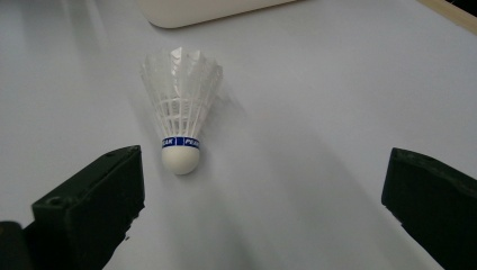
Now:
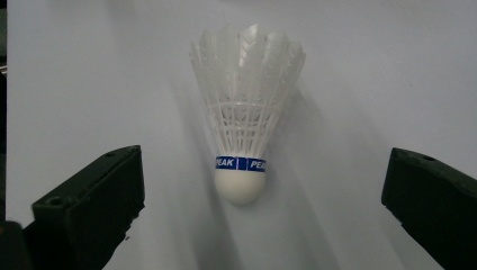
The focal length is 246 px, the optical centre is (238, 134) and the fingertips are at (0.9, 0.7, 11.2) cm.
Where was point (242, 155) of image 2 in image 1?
[179, 136]
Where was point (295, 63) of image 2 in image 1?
[212, 72]
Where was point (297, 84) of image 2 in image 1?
[227, 92]
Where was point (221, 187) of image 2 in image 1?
[165, 160]
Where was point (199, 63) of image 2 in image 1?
[146, 76]
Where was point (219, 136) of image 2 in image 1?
[163, 125]
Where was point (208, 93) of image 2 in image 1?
[153, 96]
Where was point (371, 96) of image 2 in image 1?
[282, 97]
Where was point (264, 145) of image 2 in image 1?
[197, 129]
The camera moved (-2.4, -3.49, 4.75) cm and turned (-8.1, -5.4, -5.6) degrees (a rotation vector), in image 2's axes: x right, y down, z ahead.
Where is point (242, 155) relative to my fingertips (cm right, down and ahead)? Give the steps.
In image 1: (179, 136)
Lens distortion: small
Without the rotation = (179, 136) rotated by (8.1, 5.4, 5.6) degrees = (204, 97)
Disparity in y = 97 - 155 = -58 px
Pixels from centre = 97 - 134 = -37 px
Depth = (focal length × move down - pixels from centre × move ahead) / disparity = (246 × (-3.49) - (-37) × 4.75) / (-58) = (-858.54 - (-175.75)) / (-58) = -682.79 / (-58) = 11.8 cm
Right of the camera = (x - centre x) × depth / focal length = (242 - 238) × 11.8 / 246 = 0.2 cm
Down from the camera = (y - centre y) × depth / focal length = (155 - 134) × 11.8 / 246 = 1.0 cm
From the fingertips = (right, down, depth) - fingertips = (0.2, 1.0, 11.8) - (0.9, 0.7, 11.2) = (-0.7, 0.3, 0.6) cm
Between the fingers? yes
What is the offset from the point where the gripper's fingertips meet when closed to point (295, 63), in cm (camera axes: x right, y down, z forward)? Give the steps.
In image 1: (212, 72)
Lens distortion: small
Without the rotation = (212, 72) rotated by (8.1, 5.4, 5.6) degrees = (243, 33)
Disparity in x = 243 - 295 = -52 px
Pixels from centre = 243 - 238 = 5 px
Depth = (focal length × move right - pixels from centre × move ahead) / disparity = (246 × (-2.4) - 5 × 4.75) / (-52) = (-590.4 - 23.75) / (-52) = -614.15 / (-52) = 11.8 cm
Right of the camera = (x - centre x) × depth / focal length = (295 - 238) × 11.8 / 246 = 2.7 cm
Down from the camera = (y - centre y) × depth / focal length = (63 - 134) × 11.8 / 246 = -3.4 cm
From the fingertips = (right, down, depth) - fingertips = (2.7, -3.4, 11.8) - (0.9, 0.7, 11.2) = (1.8, -4.1, 0.6) cm
Between the fingers? no
